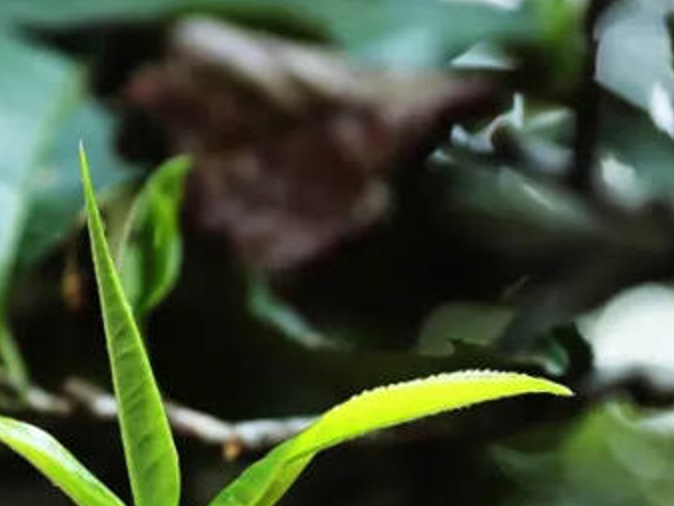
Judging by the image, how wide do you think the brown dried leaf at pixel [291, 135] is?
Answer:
Approximately 2.8 cm
